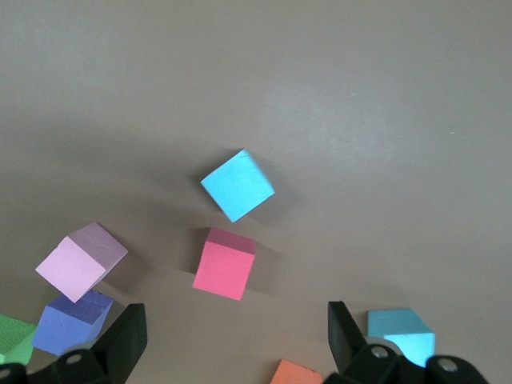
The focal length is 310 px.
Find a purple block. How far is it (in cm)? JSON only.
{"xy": [68, 324], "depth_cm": 36.8}
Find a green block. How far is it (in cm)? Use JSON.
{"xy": [17, 332], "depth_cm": 42.3}
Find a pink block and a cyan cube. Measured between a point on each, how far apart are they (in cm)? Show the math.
Pink block: at (228, 252), depth ≈ 35.7 cm
Cyan cube: at (238, 187), depth ≈ 34.0 cm
Difference across the image ≈ 7.5 cm
Depth difference = 35.7 - 34.0 = 1.7 cm
Total distance = sqrt(difference across the image^2 + depth difference^2) = sqrt(7.5^2 + 1.7^2) = 7.7 cm
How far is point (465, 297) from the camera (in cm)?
42.9
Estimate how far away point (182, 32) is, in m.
0.37
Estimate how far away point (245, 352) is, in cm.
44.1
